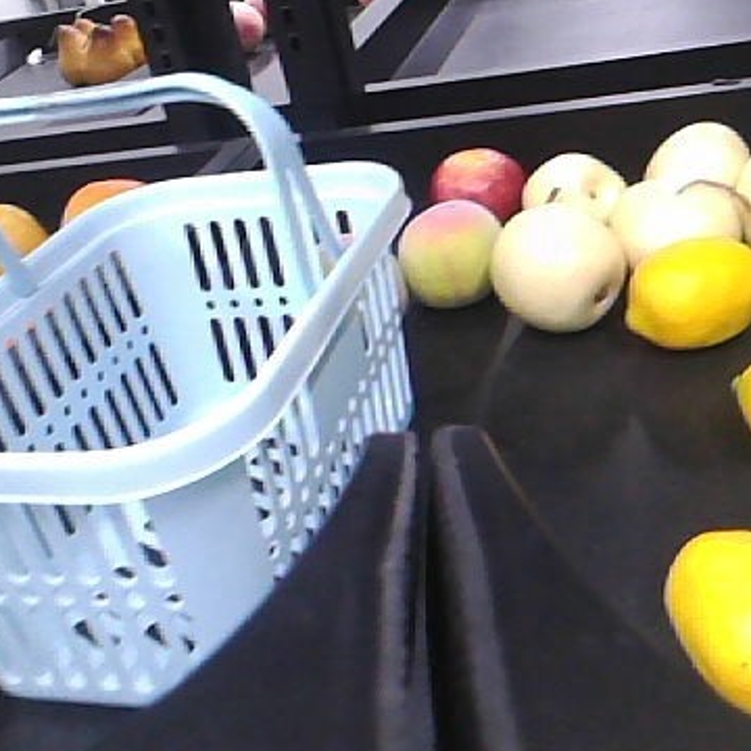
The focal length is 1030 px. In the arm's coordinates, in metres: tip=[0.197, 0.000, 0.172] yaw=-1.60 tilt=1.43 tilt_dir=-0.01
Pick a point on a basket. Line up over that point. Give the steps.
Basket: pixel (149, 470)
Where the gripper would land: below the image
Gap right in the image ≈ -0.113 m
Gap up in the image ≈ 0.185 m
Image right, in the arm's axes = (cos(yaw), sin(yaw)) = (cos(-1.60), sin(-1.60)) = (-0.029, -1.000)
Image up, in the arm's axes = (-sin(yaw), cos(yaw)) = (1.000, -0.029)
Move = gap right * image right + gap up * image up = -0.113 * (-0.029, -1.000) + 0.185 * (1.000, -0.029) = (0.188, 0.108) m
Goal = tip + move = (0.197, 0.000) + (0.188, 0.108) = (0.385, 0.108) m
Length of the move = sqrt(0.188^2 + 0.108^2) = 0.217 m
Lined up before moving (within 0.02 m)? 0.217 >= 0.02, so no
